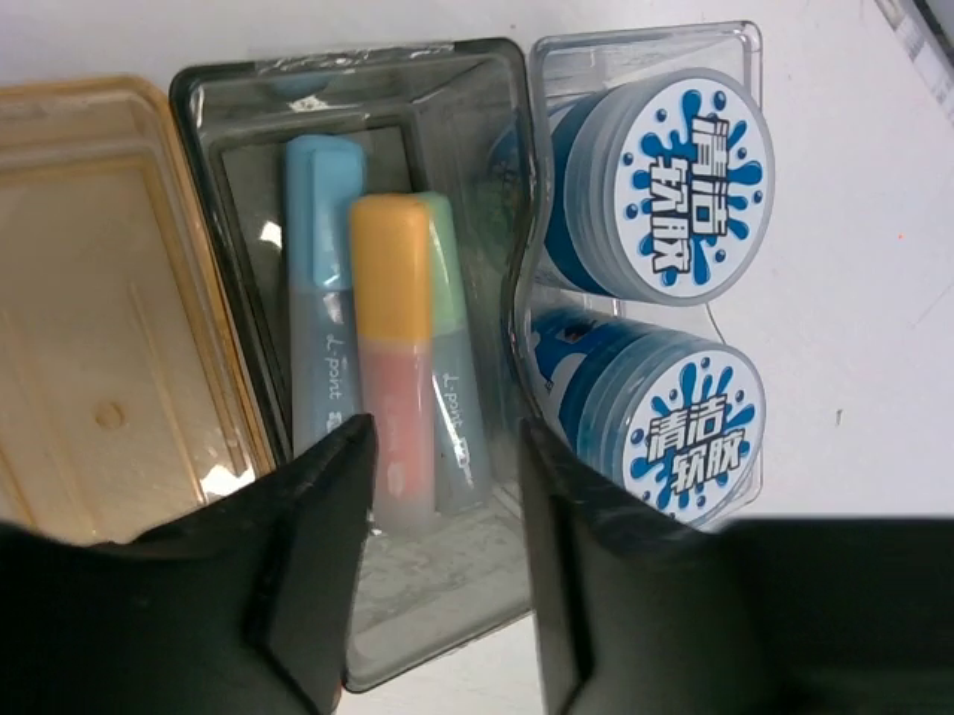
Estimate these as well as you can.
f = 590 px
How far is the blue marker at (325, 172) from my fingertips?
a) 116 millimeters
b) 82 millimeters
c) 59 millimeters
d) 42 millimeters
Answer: b
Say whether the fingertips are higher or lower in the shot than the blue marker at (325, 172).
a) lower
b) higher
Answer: a
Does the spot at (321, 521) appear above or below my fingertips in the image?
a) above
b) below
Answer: b
